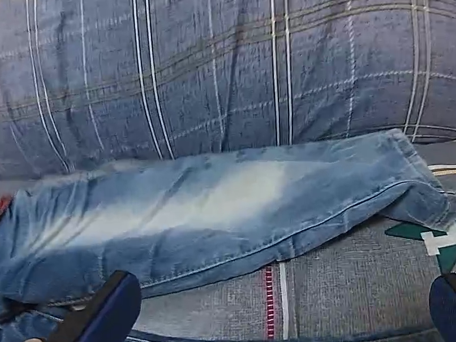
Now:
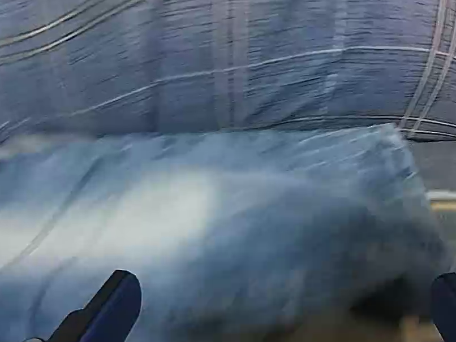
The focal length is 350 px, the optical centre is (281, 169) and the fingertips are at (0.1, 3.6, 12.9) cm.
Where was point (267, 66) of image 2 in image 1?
[307, 96]
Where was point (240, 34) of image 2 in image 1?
[288, 75]
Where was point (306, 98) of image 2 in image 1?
[335, 116]
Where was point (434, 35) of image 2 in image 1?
[414, 61]
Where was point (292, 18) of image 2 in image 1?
[321, 61]
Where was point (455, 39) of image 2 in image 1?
[429, 62]
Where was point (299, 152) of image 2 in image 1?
[336, 151]
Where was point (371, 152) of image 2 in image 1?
[384, 145]
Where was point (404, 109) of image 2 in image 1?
[404, 117]
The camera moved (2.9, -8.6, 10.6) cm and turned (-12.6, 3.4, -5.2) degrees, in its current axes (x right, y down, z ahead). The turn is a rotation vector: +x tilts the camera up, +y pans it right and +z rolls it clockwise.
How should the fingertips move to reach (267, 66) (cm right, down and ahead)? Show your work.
Match in image 1: (307, 96)
Lens distortion: small
Without the rotation = (307, 96) rotated by (12.6, -3.4, 5.2) degrees = (298, 13)
Shift in y = 13 - 66 = -53 px
Pixels from centre = 13 - 169 = -156 px
Depth = (focal length · move down - pixels from centre · move ahead) / shift = (350 · (-8.6) - (-156) · 10.6) / (-53) = (-3010 - (-1653.6)) / (-53) = -1356.4 / (-53) = 25.6 cm
Right of the camera ≈ -1.1 cm
Down from the camera ≈ -7.8 cm
From the fingertips = (right, down, depth) - fingertips = (-1.1, -7.8, 25.6) - (0.1, 3.6, 12.9) = (-1.2, -11.4, 12.7) cm
Would the fingertips close on that exact spot? no
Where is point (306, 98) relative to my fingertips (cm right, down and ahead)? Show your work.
Match in image 1: (335, 116)
Lens distortion: small
Without the rotation = (335, 116) rotated by (12.6, -3.4, 5.2) degrees = (325, 39)
Shift in y = 39 - 98 = -59 px
Pixels from centre = 39 - 169 = -130 px
Depth = (focal length · move down - pixels from centre · move ahead) / shift = (350 · (-8.6) - (-130) · 10.6) / (-59) = (-3010 - (-1378)) / (-59) = -1632 / (-59) = 27.7 cm
Right of the camera = (x - centre x) · depth / focal length = (306 - 281) · 27.7 / 350 = 2.0 cm
Down from the camera = (y - centre y) · depth / focal length = (98 - 169) · 27.7 / 350 = -5.6 cm
From the fingertips = (right, down, depth) - fingertips = (2.0, -5.6, 27.7) - (0.1, 3.6, 12.9) = (1.9, -9.2, 14.8) cm
Would the fingertips close on that exact spot? no
